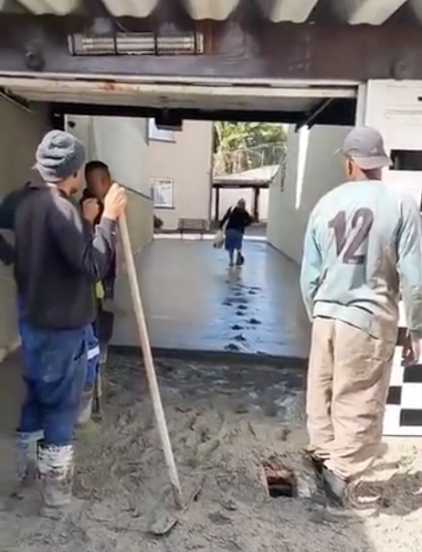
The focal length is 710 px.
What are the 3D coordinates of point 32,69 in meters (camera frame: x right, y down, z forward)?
(-0.98, -1.14, 3.92)

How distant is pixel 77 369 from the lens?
3.05m

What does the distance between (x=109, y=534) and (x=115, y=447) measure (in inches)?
37.2

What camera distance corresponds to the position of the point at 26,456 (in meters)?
3.28

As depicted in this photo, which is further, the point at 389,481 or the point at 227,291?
the point at 227,291

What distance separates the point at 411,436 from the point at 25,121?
380 centimetres

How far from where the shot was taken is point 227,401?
15.6ft

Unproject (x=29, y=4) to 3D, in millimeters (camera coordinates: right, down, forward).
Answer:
(-916, -1373, 3607)

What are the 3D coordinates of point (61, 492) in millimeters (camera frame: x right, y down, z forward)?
(-639, 925, 3057)

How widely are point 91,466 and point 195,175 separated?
22572 mm

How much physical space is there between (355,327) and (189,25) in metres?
1.91

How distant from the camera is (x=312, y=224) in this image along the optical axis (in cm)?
323

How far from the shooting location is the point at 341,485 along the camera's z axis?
10.3ft

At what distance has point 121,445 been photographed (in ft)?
12.6

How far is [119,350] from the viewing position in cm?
608

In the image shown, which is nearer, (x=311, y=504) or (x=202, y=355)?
(x=311, y=504)

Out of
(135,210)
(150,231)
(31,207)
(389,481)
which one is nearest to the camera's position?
(31,207)

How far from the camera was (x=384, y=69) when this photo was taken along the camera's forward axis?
392 cm

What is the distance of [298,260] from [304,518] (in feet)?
41.0

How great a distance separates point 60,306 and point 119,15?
1.71 m

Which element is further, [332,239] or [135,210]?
[135,210]

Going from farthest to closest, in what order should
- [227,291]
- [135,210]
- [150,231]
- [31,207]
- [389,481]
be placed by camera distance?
1. [150,231]
2. [135,210]
3. [227,291]
4. [389,481]
5. [31,207]

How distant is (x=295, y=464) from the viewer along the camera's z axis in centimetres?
368
